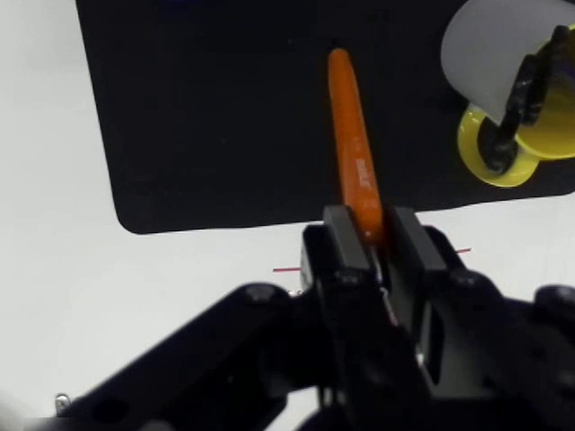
1. Which is at less depth: the point at (x=14, y=365) or the point at (x=258, y=75)?
The point at (x=258, y=75)
2. Compute the depth of the point at (x=97, y=285) in camera coordinates.
0.498 m
3. Which is the far one, the point at (x=42, y=384) or the point at (x=199, y=178)?
The point at (x=42, y=384)
4. Any idea how far the point at (x=258, y=75) is from the point at (x=175, y=75)?
0.057 m
5. Depth reading at the point at (x=201, y=8)?
0.389 m
